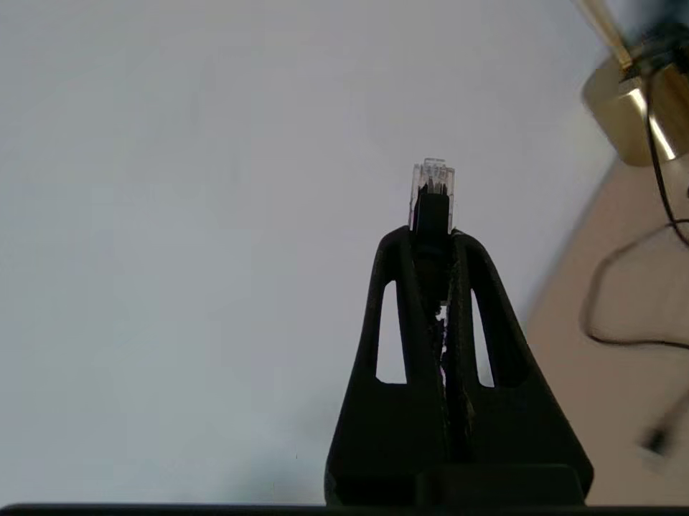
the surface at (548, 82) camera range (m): 0.55
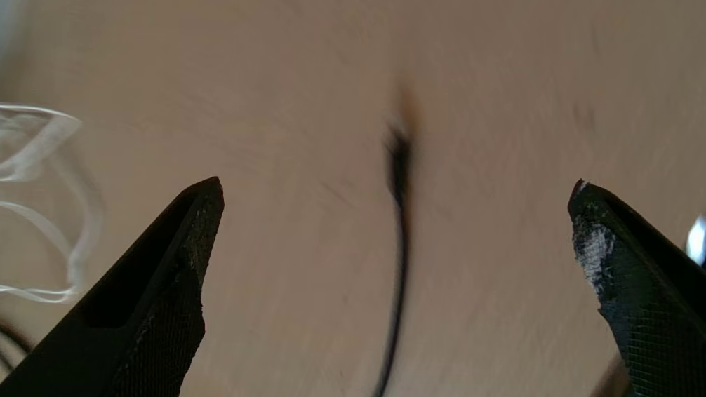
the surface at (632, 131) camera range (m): 0.21
